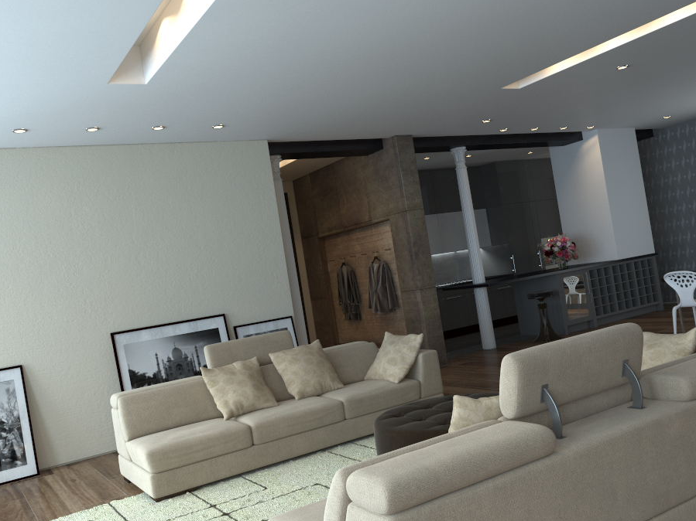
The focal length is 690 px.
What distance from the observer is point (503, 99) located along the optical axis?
7585 mm

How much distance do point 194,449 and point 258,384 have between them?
2.90 feet

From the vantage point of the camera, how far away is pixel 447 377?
7898 millimetres

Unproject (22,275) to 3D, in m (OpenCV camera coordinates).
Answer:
(-3.01, 0.14, 6.32)

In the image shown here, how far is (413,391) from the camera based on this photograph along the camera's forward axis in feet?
18.9

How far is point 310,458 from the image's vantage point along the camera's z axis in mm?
5173

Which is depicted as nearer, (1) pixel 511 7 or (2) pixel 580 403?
(2) pixel 580 403

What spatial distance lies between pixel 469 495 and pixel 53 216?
546cm

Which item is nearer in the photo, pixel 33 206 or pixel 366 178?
pixel 33 206

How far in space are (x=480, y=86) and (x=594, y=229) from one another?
5.04 metres

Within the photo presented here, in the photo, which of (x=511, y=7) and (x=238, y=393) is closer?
(x=511, y=7)

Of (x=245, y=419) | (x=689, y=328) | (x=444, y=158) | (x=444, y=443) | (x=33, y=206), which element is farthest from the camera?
(x=444, y=158)

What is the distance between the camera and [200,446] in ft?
15.7

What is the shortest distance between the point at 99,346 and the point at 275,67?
326 centimetres

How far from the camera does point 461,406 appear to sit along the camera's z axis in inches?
109

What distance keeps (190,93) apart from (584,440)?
13.8 feet

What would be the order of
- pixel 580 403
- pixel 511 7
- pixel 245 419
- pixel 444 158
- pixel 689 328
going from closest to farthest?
pixel 580 403, pixel 511 7, pixel 245 419, pixel 689 328, pixel 444 158

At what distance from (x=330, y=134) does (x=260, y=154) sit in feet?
2.88

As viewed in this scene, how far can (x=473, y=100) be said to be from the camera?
24.3 ft

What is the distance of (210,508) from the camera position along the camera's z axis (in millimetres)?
4298

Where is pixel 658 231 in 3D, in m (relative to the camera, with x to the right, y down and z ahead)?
(5.42, -0.51, 12.03)

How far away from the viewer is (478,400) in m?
2.79

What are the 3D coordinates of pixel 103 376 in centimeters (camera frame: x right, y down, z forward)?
(-236, 112, 660)
